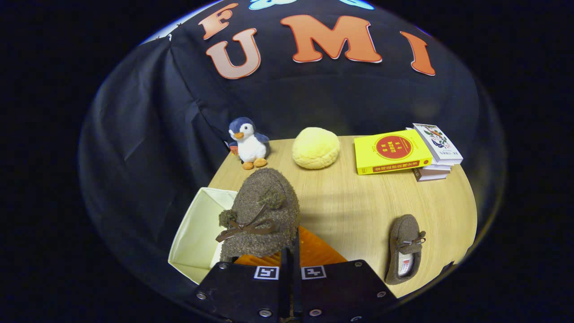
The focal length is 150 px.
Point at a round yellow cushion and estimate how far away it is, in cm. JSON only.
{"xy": [315, 147], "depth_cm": 45.3}
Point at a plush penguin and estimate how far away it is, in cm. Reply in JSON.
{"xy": [248, 142], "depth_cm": 54.4}
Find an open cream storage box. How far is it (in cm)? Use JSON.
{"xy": [197, 233], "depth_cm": 28.5}
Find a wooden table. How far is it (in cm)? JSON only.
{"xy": [358, 206], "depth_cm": 37.7}
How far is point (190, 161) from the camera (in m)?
0.821
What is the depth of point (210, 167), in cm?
95.4
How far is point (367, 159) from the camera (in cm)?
43.9
